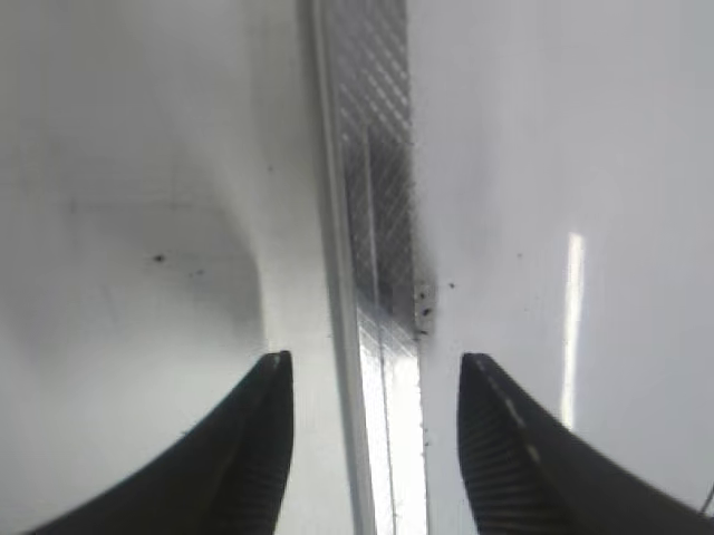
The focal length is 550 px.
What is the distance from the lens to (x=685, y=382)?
0.174 metres

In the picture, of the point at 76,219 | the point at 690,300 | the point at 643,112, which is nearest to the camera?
the point at 76,219

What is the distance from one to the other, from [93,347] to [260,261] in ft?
0.133

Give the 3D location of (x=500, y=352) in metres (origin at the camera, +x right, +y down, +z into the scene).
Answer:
(0.039, 0.028, 0.149)

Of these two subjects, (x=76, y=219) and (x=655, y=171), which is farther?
(x=655, y=171)

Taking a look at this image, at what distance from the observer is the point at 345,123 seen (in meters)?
0.117

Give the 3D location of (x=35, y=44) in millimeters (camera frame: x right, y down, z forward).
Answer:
(-58, -37, 99)

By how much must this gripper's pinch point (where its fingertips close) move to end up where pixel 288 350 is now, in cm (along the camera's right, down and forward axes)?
(-2.0, -1.0, 1.5)

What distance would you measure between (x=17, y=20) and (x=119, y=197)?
3.5 cm

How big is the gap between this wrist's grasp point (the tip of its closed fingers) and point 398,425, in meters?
0.031

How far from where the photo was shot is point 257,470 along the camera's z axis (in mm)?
99

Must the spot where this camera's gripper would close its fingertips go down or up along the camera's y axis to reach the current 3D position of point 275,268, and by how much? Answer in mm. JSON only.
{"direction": "up", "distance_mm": 31}

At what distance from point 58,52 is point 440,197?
0.270 feet

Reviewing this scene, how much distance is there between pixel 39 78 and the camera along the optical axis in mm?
101

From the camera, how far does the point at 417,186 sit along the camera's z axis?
4.96 inches

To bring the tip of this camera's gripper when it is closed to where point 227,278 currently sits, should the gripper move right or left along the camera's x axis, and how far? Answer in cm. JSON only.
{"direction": "left", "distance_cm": 3.2}

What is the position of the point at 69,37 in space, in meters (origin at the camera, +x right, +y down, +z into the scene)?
(-0.052, -0.039, 0.101)

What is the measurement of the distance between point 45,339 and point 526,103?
0.387ft

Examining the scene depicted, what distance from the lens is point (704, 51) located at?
13.6 cm

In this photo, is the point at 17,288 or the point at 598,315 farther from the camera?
the point at 598,315

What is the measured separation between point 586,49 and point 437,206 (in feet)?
0.160

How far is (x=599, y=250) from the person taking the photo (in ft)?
0.482

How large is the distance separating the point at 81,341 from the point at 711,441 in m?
0.197

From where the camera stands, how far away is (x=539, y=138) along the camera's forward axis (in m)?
0.131

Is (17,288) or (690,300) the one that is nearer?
(17,288)

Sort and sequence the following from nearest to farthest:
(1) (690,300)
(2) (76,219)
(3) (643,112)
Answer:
(2) (76,219) → (3) (643,112) → (1) (690,300)

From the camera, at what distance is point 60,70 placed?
102 mm
